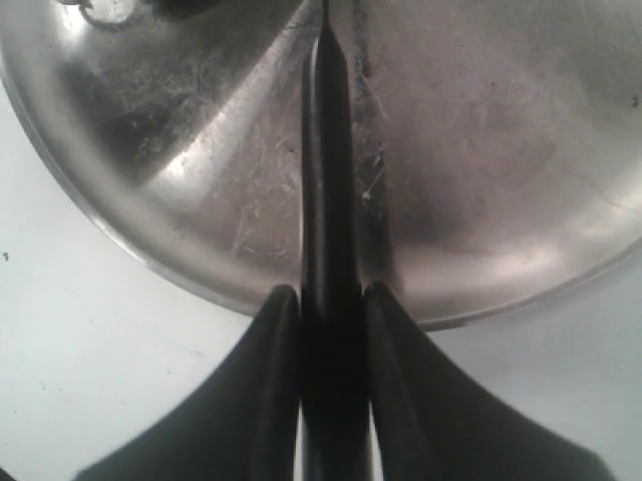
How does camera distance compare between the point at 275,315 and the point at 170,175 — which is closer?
the point at 275,315

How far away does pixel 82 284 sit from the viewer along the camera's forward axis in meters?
0.192

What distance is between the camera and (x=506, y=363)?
162 millimetres

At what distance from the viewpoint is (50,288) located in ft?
0.639

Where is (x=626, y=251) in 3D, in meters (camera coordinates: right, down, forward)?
(0.094, 0.010, 0.154)

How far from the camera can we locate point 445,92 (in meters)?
0.162

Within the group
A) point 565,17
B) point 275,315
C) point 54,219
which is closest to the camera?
point 275,315

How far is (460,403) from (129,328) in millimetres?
151

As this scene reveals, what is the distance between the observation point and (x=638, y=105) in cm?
15.0

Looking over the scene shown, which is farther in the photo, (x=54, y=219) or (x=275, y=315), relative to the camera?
(x=54, y=219)

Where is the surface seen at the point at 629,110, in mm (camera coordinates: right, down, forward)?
(93, -33, 150)

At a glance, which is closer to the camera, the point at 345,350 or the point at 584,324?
the point at 345,350

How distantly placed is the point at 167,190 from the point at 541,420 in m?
0.148

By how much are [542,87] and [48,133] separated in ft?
0.555

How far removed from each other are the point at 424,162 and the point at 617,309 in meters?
0.075

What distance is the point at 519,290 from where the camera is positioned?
158 millimetres

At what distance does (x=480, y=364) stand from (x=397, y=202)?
0.060 meters

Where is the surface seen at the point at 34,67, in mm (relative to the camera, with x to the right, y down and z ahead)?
(-104, -55, 181)

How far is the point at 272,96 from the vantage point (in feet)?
0.566

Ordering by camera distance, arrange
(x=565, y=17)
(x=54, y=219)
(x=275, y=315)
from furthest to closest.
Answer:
(x=54, y=219), (x=565, y=17), (x=275, y=315)

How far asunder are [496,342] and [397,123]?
79 millimetres

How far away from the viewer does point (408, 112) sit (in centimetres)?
16.5

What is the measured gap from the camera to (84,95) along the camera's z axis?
0.594ft
